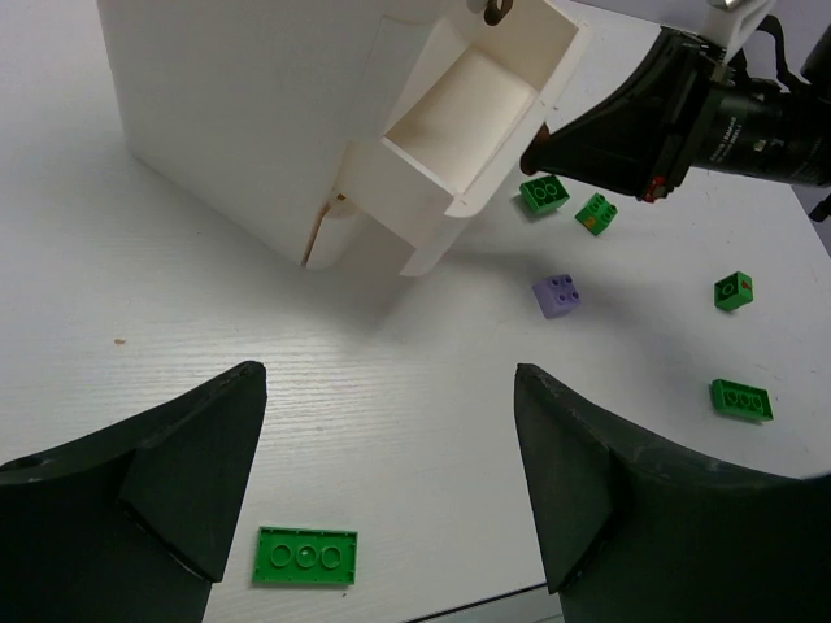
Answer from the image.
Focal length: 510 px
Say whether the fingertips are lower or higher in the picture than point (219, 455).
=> In the picture, the fingertips appear higher than point (219, 455).
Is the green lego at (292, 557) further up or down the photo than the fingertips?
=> The green lego at (292, 557) is further down in the photo.
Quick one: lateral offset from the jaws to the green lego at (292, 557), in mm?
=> Looks like 66 mm to the left.
